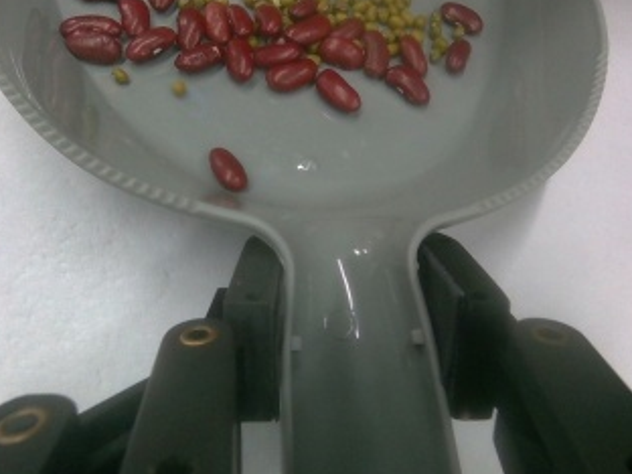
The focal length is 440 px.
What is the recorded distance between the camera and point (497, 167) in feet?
0.413

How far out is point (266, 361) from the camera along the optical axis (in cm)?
7.4

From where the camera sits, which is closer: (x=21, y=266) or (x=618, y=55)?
(x=21, y=266)

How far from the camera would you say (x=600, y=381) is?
0.059 metres

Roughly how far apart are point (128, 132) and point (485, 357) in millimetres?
103

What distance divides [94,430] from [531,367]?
0.202ft

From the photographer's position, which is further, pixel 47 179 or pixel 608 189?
pixel 608 189

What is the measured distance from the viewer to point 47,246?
112 mm

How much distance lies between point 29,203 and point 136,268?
34 mm

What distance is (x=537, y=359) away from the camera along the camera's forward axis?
0.063 meters

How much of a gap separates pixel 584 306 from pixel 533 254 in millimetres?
23

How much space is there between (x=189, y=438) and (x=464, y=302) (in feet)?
0.156

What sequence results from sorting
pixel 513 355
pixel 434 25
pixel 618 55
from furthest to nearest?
pixel 618 55 → pixel 434 25 → pixel 513 355

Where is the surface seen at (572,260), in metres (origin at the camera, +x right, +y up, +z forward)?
(0.088, -0.008, 0.153)

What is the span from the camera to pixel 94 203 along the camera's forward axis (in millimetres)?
118

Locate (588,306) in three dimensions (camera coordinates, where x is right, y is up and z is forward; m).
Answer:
(0.091, -0.023, 0.147)

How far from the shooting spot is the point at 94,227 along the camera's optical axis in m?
0.116

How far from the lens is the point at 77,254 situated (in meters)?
0.113

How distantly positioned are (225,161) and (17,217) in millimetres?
57

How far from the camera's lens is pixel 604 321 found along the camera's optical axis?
0.481 feet

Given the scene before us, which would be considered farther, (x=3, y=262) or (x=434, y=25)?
(x=434, y=25)

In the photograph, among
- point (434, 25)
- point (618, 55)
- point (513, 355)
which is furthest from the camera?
point (618, 55)

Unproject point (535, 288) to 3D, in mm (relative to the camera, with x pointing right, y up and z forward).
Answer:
(72, -17, 146)
